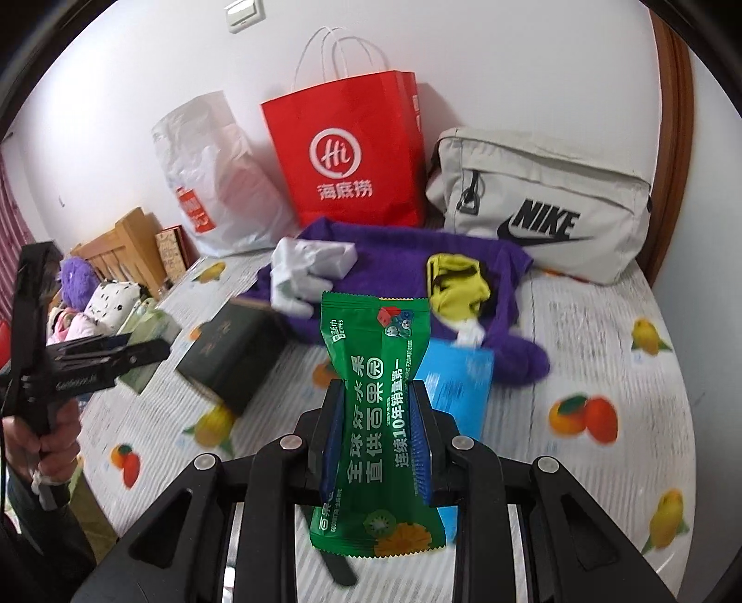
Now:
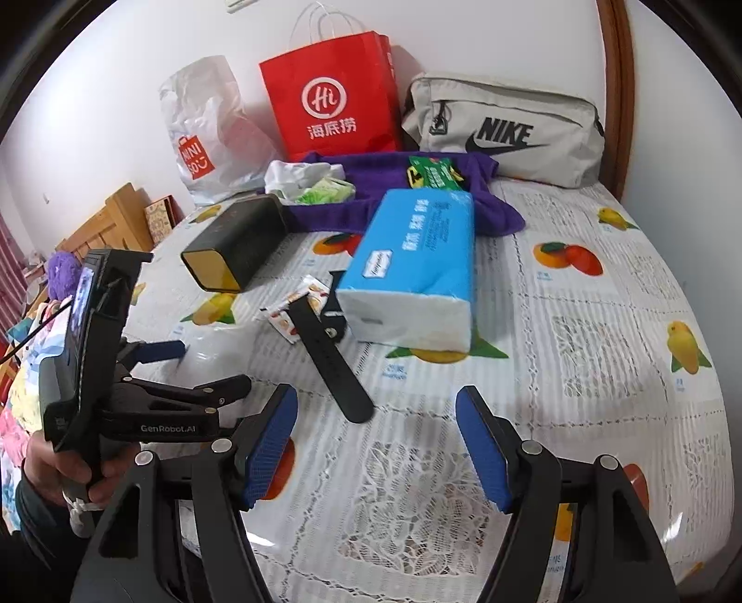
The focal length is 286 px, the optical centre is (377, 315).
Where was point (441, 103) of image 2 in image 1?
[473, 173]
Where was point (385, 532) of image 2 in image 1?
out of view
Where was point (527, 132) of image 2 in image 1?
[572, 222]
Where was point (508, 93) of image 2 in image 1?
[555, 165]
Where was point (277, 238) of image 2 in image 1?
[275, 351]
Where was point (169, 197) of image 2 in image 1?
[179, 228]
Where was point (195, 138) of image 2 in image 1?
[192, 193]
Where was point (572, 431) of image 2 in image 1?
out of view
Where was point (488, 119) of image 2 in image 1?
[528, 202]
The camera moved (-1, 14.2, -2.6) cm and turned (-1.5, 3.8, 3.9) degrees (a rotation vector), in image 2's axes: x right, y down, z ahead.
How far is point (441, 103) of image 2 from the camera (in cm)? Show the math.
Same point in image 1: (473, 173)
Lens distortion: too large to triangulate
Depth ≈ 37.2 cm
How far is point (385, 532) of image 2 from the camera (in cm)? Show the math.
Same point in image 1: out of view, so can't triangulate
Depth ≈ 12.5 cm
